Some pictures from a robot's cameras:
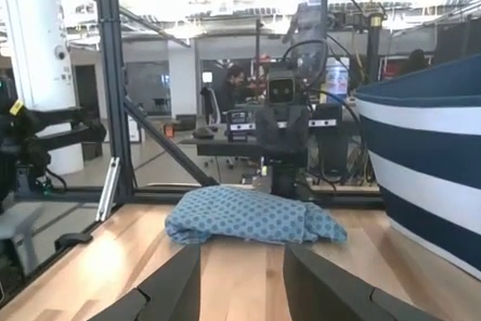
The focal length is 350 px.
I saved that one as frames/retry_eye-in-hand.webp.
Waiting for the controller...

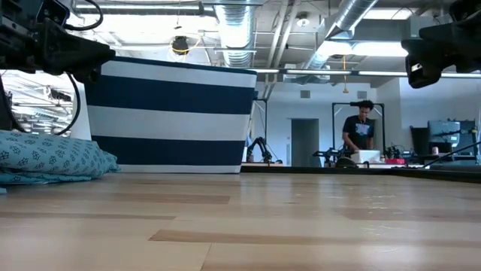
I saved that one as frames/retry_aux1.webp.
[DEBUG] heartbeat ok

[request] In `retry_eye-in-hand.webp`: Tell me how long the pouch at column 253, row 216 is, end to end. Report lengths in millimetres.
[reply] 271
